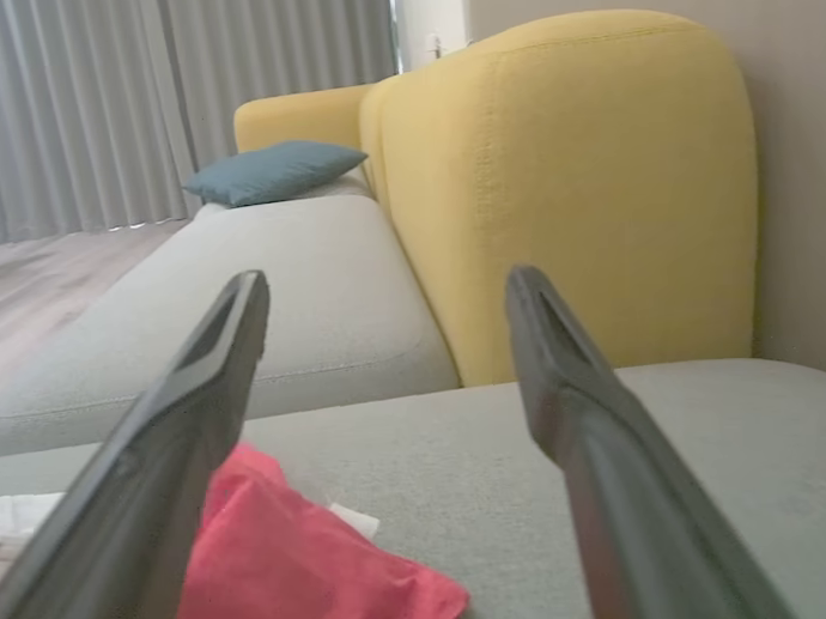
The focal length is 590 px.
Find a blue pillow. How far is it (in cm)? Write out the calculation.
Pixel: (263, 176)
Endpoints: (195, 194), (359, 151)
Size in pixels = √((359 − 195)² + (194 − 151)²) = 170 px
Physical size ≈ 53.4 cm
Depth = focal length × physical size / size in pixels = 590 × 53.4 / 170 = 185.3 cm
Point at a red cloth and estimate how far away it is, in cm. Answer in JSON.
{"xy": [285, 568], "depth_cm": 24.4}
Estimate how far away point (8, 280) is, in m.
2.76
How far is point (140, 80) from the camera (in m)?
3.62
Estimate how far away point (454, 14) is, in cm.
198.1
